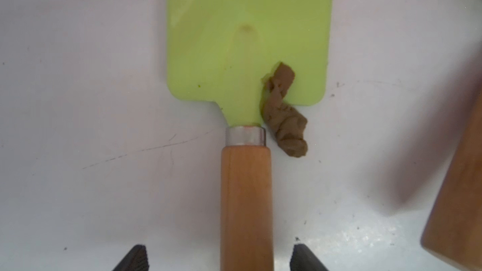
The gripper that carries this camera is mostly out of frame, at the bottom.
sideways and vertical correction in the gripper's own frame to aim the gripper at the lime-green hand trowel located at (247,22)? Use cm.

right by 1.1 cm / up by 8.3 cm

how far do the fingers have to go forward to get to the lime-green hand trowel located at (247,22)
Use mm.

41 mm

